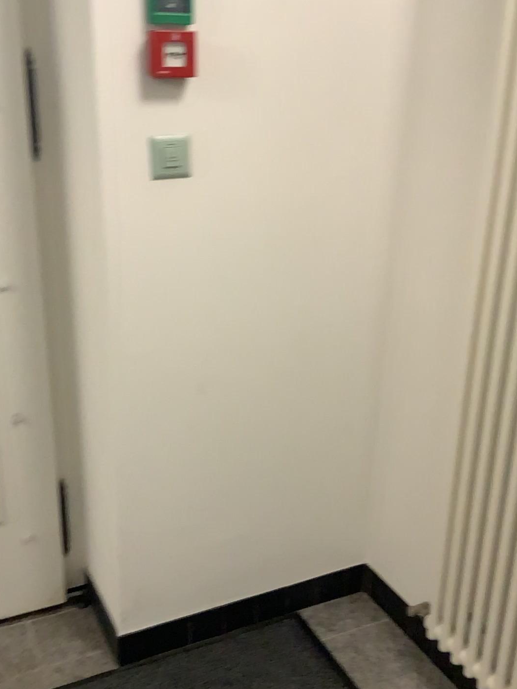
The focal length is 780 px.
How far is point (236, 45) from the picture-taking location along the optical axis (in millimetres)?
1660

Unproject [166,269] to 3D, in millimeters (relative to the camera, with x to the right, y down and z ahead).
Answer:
(-205, -168, 1752)

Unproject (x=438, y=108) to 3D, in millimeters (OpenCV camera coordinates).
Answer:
(406, -535, 1780)

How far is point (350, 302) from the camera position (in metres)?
2.01

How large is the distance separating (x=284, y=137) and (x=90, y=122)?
43 cm

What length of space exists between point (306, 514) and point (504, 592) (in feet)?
2.15

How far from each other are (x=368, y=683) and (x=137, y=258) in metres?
1.20

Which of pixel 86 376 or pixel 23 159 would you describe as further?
pixel 86 376

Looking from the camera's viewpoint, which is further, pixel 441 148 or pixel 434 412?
pixel 434 412

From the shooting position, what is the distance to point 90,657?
6.70ft

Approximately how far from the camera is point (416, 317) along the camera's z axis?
6.41 feet

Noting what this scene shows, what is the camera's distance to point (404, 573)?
6.96ft

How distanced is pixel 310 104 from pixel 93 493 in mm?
1105

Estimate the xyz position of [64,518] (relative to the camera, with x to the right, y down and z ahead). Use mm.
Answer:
(-552, 495, 2213)

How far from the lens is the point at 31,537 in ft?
6.99

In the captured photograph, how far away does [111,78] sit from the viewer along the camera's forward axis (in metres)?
1.57

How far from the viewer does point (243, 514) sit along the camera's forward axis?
207cm

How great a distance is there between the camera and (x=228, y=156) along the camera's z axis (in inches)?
68.2

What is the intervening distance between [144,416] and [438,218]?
83 centimetres

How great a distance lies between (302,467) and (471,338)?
66cm
